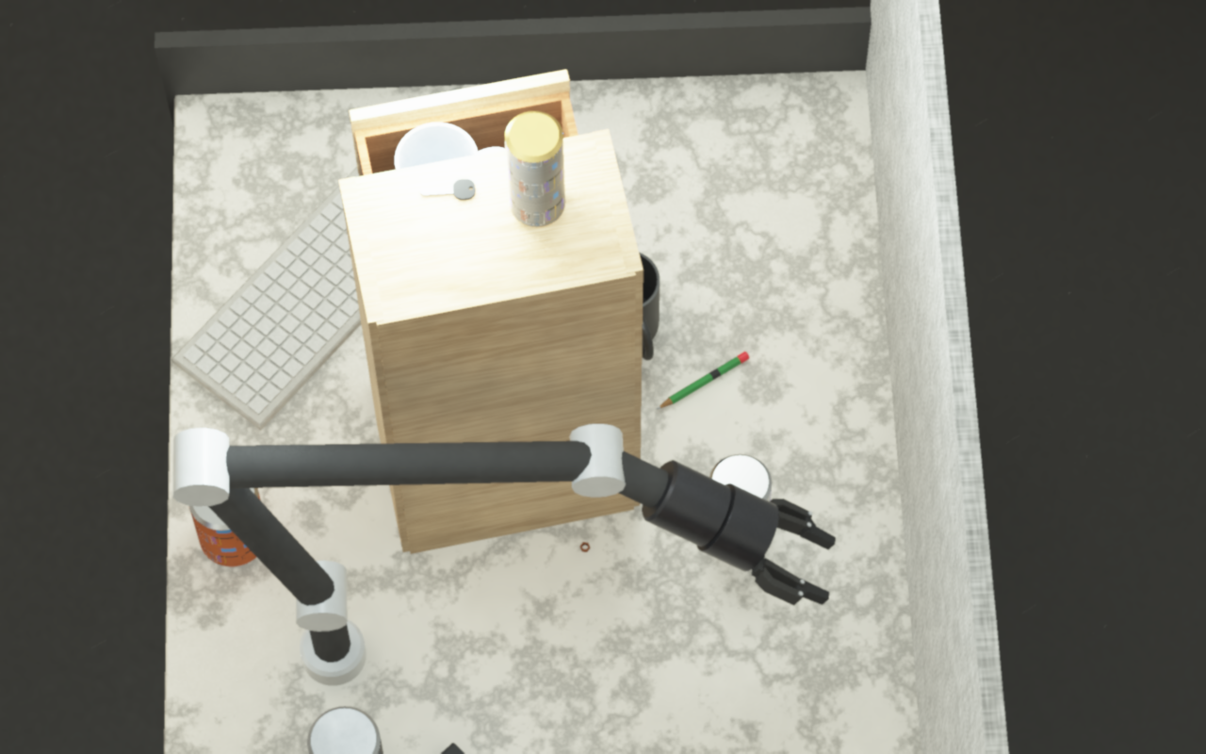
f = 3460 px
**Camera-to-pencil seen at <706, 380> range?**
Its depth is about 3.77 m.

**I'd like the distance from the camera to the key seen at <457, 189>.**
Looks like 3.25 m.

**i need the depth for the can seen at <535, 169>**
Close to 3.13 m.

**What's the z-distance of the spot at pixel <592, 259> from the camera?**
About 3.22 m from the camera.

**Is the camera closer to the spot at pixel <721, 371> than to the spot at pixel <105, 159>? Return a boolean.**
true

